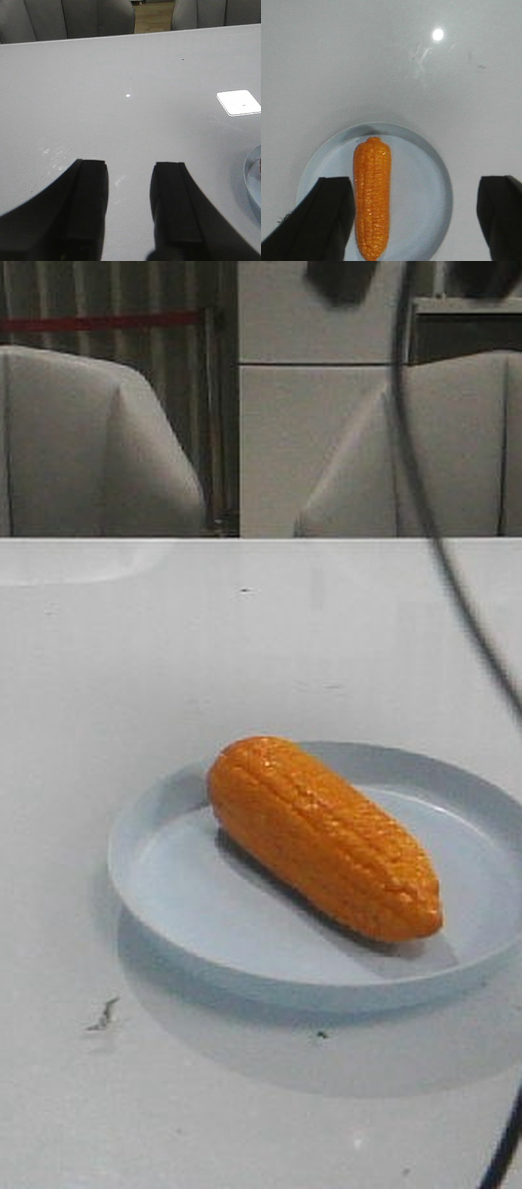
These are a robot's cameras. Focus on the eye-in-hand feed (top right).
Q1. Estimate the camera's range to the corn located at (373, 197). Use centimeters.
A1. 31.1

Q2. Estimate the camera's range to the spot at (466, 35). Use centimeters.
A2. 37.8

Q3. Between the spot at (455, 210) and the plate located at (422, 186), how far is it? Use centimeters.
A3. 5.0

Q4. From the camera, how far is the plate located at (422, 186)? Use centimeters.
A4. 35.0

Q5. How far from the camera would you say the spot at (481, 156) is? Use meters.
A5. 0.354

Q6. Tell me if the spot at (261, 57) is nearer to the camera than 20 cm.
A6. no

